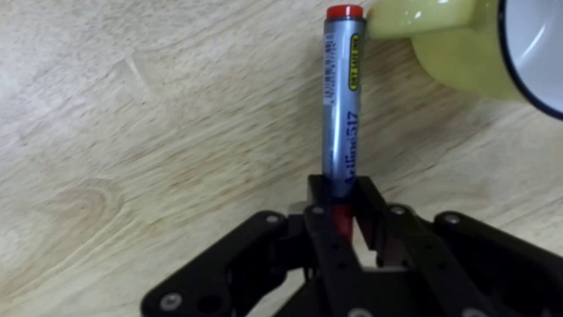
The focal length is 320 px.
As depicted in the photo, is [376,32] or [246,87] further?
[246,87]

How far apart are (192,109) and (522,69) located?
0.16 metres

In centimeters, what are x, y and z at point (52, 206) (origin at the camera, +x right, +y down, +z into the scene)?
(-15.2, 3.0, 21.3)

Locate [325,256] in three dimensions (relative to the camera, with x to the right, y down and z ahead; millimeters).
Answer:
(12, 28, 93)

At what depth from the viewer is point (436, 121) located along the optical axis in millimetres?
211

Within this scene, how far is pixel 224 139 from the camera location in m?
0.20

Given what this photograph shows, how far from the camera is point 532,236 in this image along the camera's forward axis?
247 millimetres

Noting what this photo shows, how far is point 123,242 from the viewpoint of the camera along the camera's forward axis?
225mm

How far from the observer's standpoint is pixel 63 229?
21.8 centimetres

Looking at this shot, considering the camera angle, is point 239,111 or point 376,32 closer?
point 376,32

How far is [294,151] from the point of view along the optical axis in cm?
21.1

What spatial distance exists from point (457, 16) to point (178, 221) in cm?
19.5

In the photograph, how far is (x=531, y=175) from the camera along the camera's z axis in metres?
0.23

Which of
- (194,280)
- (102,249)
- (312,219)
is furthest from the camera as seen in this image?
(102,249)

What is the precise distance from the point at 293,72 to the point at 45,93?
5.74 inches

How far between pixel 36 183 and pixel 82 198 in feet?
0.09

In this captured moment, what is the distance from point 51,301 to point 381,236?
24.7 cm

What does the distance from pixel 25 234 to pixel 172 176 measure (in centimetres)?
10.9

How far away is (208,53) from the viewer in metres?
0.19

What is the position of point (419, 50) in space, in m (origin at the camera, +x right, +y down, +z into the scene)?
(0.077, -0.061, 0.181)

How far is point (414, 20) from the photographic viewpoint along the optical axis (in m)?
0.13

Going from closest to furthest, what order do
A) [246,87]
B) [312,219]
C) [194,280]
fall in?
[194,280] → [312,219] → [246,87]
